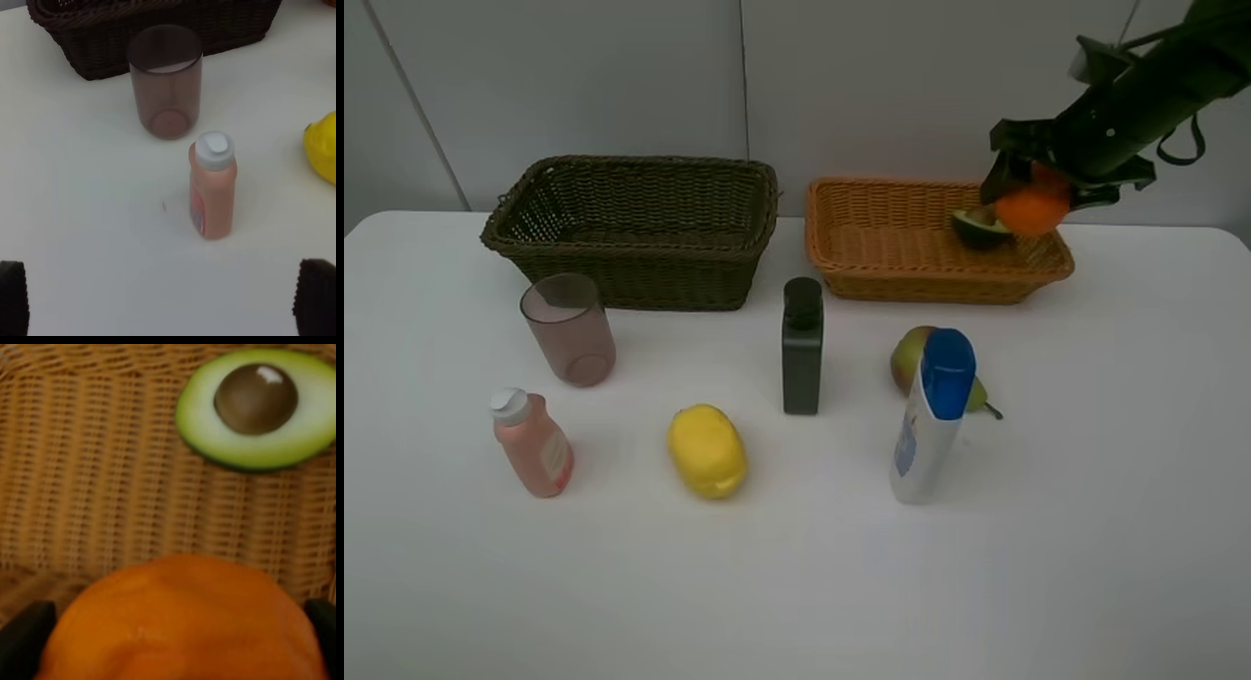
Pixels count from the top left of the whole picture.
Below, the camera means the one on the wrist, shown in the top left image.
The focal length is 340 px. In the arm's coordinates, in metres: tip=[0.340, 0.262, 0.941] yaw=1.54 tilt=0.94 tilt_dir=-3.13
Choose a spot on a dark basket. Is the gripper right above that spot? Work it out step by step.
Dark basket: pixel (91, 42)
Spot straight below the gripper: (158, 334)
Offset right in the picture: about -0.075 m
Offset up in the picture: about 0.299 m
Picture right, in the arm's axes = (cos(yaw), sin(yaw)) = (cos(1.54), sin(1.54)) = (0.031, 1.000)
Picture up, in the arm's axes = (-sin(yaw), cos(yaw)) = (-1.000, 0.031)
Move = offset right * picture right + offset up * picture up = -0.075 * (0.031, 1.000) + 0.299 * (-1.000, 0.031) = (-0.301, -0.066) m
Target = tip + move = (0.340, 0.262) + (-0.301, -0.066) = (0.039, 0.196) m
Distance to move = sqrt((-0.301)^2 + (-0.066)^2) = 0.308 m
Lined up (within 0.02 m)? 0.308 >= 0.02, so no
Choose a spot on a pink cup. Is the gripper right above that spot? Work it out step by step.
Pink cup: pixel (165, 80)
Spot straight below the gripper: (158, 334)
Offset right in the picture: about 0.009 m
Offset up in the picture: about 0.203 m
Picture right, in the arm's axes = (cos(yaw), sin(yaw)) = (cos(1.54), sin(1.54)) = (0.031, 1.000)
Picture up, in the arm's axes = (-sin(yaw), cos(yaw)) = (-1.000, 0.031)
Move = offset right * picture right + offset up * picture up = 0.009 * (0.031, 1.000) + 0.203 * (-1.000, 0.031) = (-0.203, 0.015) m
Target = tip + move = (0.340, 0.262) + (-0.203, 0.015) = (0.137, 0.277) m
Distance to move = sqrt((-0.203)^2 + 0.015^2) = 0.204 m
Lined up (within 0.02 m)? 0.204 >= 0.02, so no
